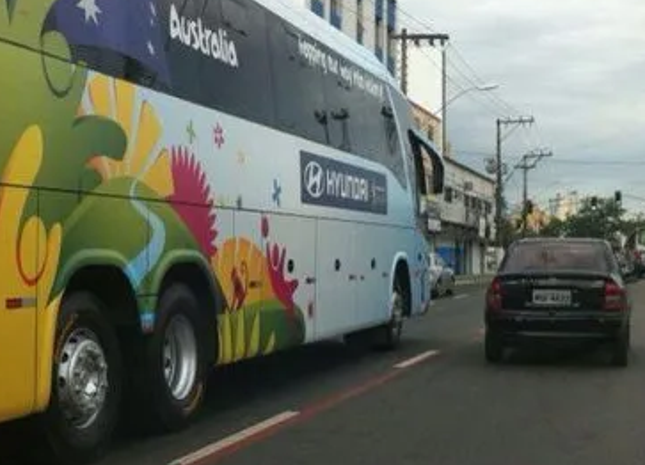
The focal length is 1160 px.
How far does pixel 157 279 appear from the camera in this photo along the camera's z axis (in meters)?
8.05

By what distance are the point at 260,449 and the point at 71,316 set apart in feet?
6.44

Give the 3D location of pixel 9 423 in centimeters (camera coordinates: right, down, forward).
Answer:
(-195, 119, 716)

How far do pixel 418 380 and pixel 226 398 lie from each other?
250cm

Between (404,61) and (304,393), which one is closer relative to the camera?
(304,393)

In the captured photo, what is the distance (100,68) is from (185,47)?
4.91ft

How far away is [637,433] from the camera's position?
30.2ft

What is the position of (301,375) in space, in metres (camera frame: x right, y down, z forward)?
(-0.24, 1.60, 12.96)

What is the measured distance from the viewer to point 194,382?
900 centimetres

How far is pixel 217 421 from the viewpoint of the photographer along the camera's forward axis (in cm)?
949

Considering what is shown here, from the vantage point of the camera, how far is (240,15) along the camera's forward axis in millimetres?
9940

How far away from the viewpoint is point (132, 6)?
25.6 ft

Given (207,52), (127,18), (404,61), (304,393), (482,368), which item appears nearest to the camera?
(127,18)

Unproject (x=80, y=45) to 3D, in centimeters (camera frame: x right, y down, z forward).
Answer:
(-148, -115, 700)

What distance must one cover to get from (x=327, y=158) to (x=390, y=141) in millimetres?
3109

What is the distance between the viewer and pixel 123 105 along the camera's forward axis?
7.55 metres

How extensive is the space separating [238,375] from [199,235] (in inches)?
170

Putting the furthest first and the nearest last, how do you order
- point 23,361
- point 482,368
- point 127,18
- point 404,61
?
point 404,61 → point 482,368 → point 127,18 → point 23,361

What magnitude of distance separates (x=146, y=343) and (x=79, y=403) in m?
0.89

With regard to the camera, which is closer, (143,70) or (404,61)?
(143,70)

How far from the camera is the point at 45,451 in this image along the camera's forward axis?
7.20m

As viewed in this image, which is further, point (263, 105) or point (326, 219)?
point (326, 219)

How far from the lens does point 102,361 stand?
744 cm
